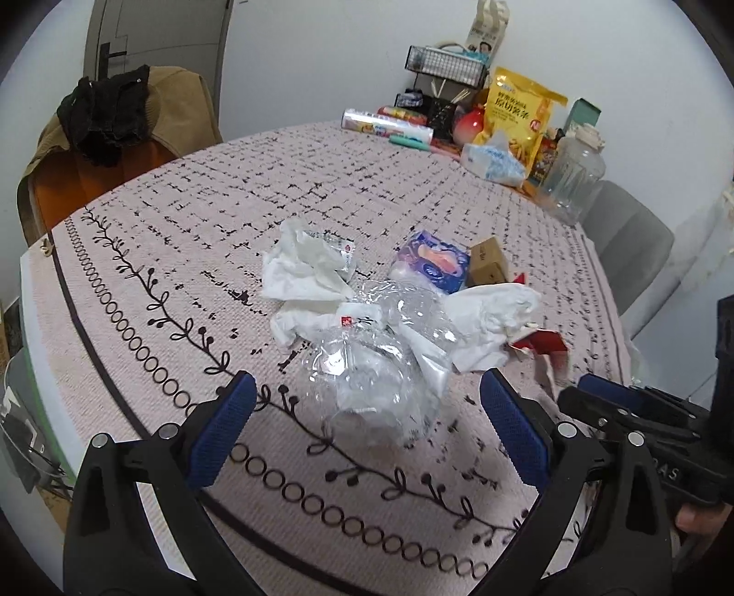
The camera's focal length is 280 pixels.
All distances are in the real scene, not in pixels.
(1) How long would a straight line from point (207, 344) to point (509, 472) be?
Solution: It comes to 19.7 centimeters.
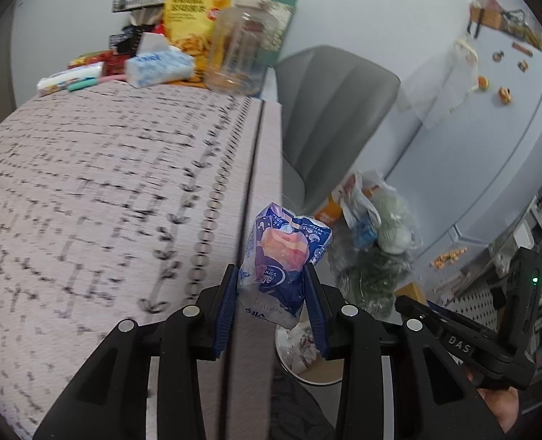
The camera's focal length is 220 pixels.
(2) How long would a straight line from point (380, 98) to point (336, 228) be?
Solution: It comes to 73.4 centimeters.
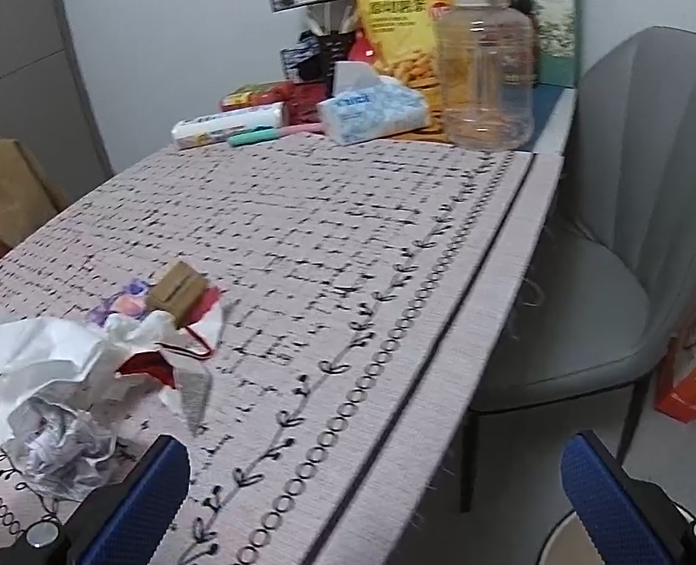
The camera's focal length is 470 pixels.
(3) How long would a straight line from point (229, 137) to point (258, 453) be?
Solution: It comes to 59.8 centimeters.
